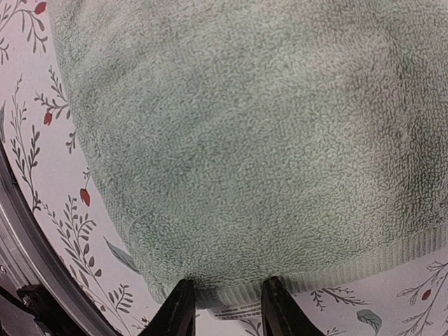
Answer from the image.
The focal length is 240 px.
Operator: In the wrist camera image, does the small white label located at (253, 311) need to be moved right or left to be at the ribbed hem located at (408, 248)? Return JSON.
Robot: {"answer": "right"}
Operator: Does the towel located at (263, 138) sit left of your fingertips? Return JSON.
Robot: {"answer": false}
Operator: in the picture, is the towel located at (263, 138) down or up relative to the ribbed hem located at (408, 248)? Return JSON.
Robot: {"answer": "up"}
